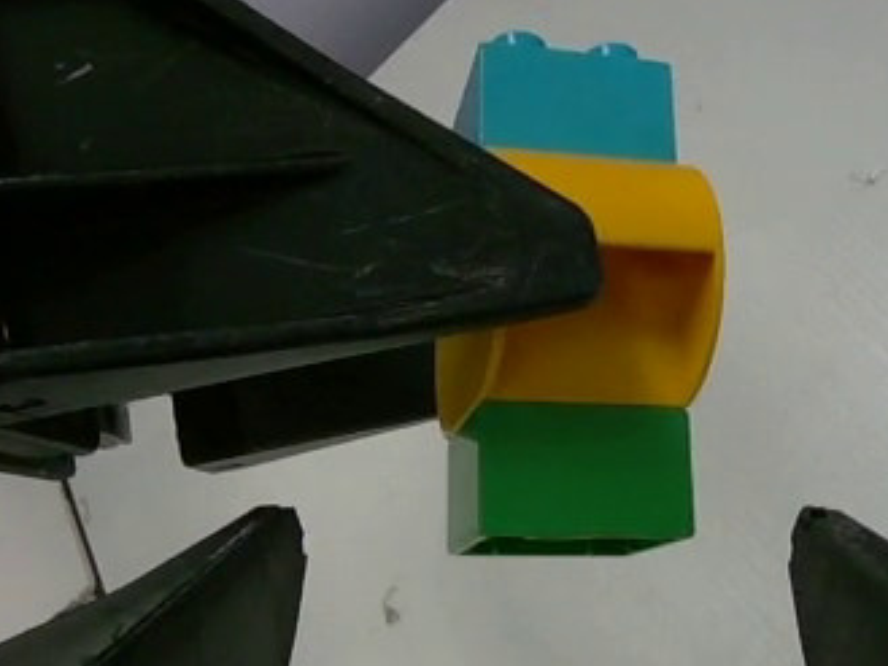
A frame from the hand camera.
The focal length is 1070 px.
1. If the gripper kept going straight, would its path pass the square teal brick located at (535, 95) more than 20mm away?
Yes.
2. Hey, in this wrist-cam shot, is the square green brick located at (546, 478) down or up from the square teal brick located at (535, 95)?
Down.
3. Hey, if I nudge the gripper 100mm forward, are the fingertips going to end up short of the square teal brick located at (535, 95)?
No.
